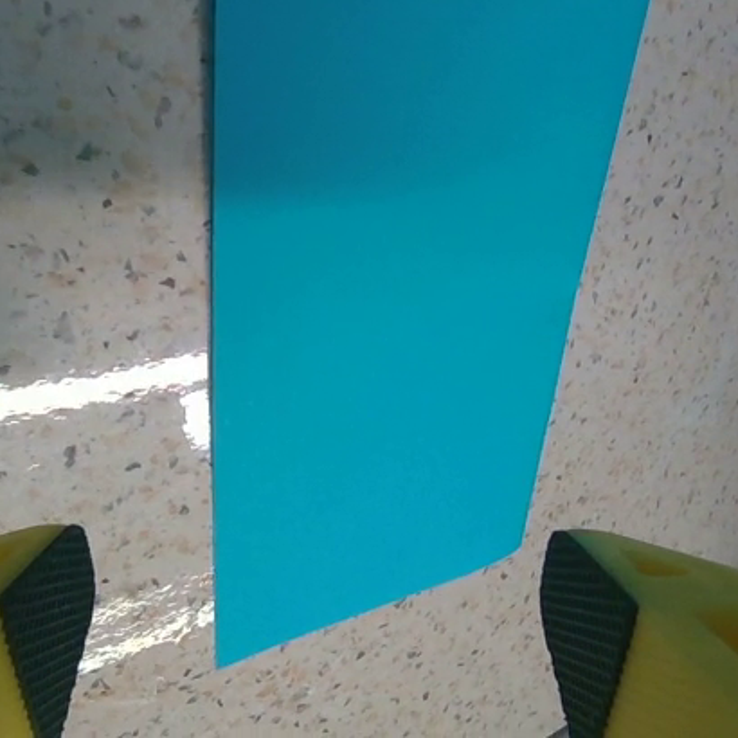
Query: If the end effector should aim straight at the teal paper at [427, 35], what in-plane move is needed?
Result: Right by 0.8 in and up by 2.3 in.
Query: In gripper-forward terms, how far away is the teal paper from the tips?
Result: 3.0 in.
